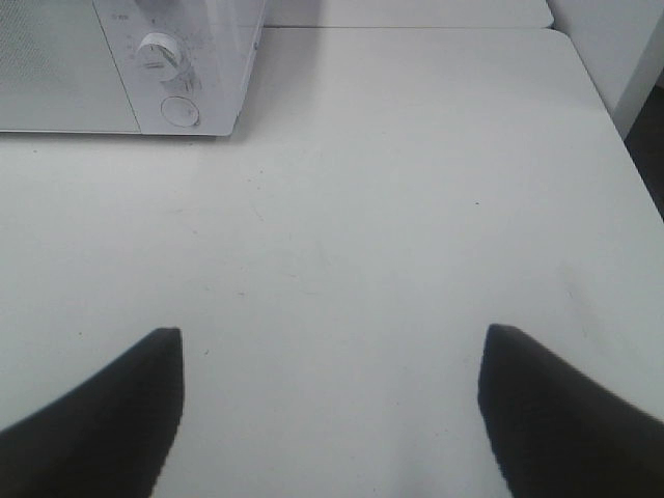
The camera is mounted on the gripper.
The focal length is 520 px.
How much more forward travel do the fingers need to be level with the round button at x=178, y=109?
0.41 m
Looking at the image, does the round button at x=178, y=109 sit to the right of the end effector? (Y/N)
N
